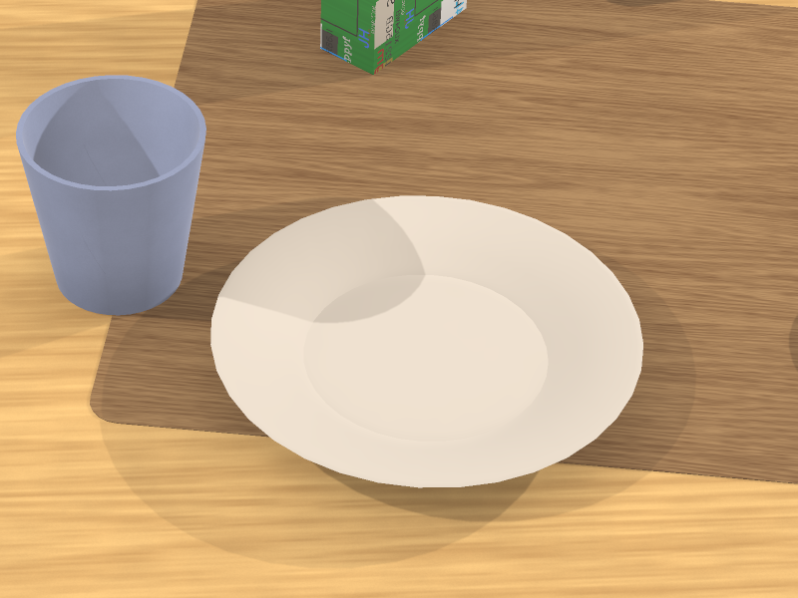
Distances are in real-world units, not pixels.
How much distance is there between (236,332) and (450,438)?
0.117 metres

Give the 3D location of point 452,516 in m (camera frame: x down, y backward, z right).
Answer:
(0.098, -1.080, 0.024)

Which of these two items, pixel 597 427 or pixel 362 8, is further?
pixel 362 8

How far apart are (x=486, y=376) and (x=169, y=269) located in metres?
0.164

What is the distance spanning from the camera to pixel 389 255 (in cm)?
120.1

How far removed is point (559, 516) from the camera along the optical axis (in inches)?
42.63

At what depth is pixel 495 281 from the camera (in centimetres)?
119.3

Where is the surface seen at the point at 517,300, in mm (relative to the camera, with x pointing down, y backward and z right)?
(1, -1184, 58)

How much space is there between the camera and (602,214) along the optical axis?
124.5cm

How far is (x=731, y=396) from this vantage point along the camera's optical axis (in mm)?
1145

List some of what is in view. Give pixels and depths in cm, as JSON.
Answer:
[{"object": "cup", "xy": [114, 225], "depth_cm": 112.3}]

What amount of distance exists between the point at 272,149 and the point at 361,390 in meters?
0.195

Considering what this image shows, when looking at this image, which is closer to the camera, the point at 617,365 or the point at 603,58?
the point at 617,365

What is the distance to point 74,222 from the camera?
44.30 inches

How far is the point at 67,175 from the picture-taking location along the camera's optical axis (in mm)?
1185

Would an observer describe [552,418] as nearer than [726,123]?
Yes

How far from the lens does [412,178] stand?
126.1 cm

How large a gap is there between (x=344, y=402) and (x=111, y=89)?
0.195 m
